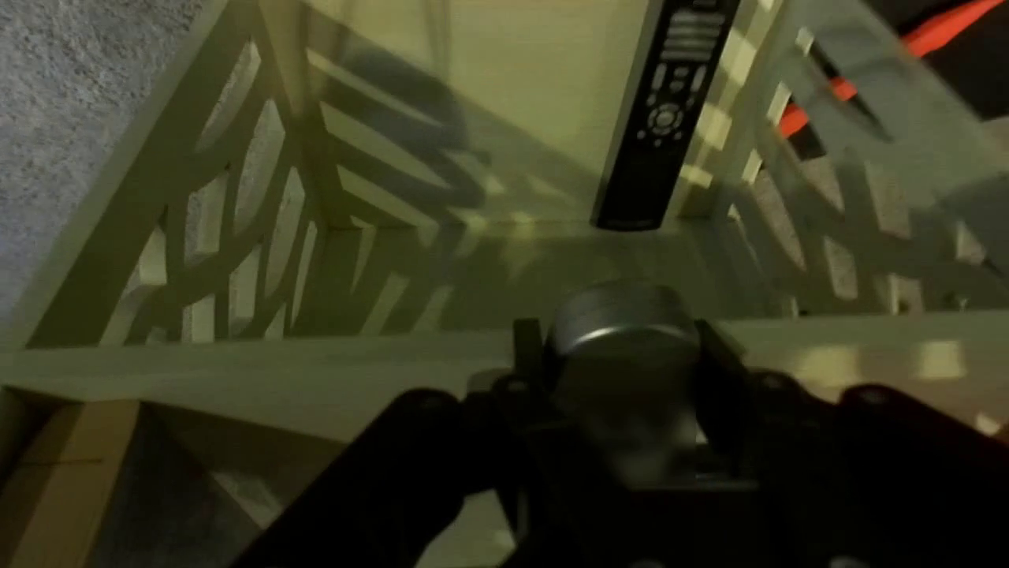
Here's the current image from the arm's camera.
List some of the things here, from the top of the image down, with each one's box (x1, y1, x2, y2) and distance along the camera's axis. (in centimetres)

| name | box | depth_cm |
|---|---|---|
| black remote control | [593, 0, 739, 231] | 44.3 |
| red strap | [780, 0, 1003, 138] | 49.7 |
| brown cardboard box | [0, 401, 258, 568] | 17.0 |

